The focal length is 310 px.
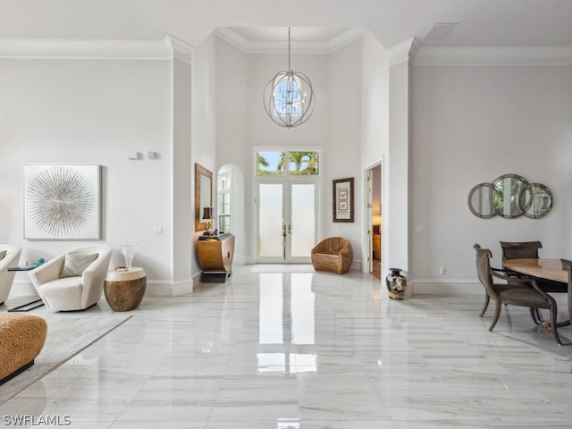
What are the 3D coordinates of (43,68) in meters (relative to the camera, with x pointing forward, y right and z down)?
(4.89, -3.88, -2.34)

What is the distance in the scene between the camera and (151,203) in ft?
16.2

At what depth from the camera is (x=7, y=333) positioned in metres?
2.39

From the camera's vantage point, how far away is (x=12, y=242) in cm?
487

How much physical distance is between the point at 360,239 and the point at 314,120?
3309mm

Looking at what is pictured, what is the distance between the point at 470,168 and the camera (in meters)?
5.04

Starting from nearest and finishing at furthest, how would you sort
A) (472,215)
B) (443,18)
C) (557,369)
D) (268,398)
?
1. (268,398)
2. (557,369)
3. (443,18)
4. (472,215)

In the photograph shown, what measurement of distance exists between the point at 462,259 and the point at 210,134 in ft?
18.0

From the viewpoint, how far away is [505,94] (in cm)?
504

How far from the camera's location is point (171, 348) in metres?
3.11

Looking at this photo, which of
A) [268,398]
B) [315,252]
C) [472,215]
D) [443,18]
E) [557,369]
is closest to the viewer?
[268,398]

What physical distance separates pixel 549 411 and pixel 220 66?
8001 millimetres

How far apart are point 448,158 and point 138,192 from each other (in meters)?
5.10

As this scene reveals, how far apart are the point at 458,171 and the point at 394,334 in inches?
121

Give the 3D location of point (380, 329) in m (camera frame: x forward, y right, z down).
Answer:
(3.62, 1.12, 1.36)

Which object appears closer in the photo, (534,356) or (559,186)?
(534,356)

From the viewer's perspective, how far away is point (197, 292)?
518 centimetres

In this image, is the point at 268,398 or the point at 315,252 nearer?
the point at 268,398

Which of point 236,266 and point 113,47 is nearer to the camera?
point 113,47

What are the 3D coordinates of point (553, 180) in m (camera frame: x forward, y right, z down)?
(4.96, 4.35, -0.56)

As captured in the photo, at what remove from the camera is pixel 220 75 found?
292 inches

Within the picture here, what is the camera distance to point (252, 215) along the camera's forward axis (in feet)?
26.8

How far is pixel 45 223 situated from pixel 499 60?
7.80 metres
